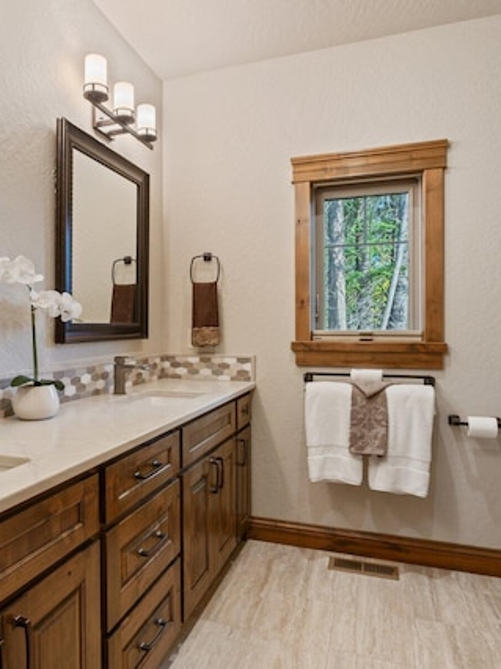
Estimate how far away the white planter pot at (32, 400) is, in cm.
148.2
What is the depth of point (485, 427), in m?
2.100
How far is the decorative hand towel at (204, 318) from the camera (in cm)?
256.4
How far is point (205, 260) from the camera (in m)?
2.625
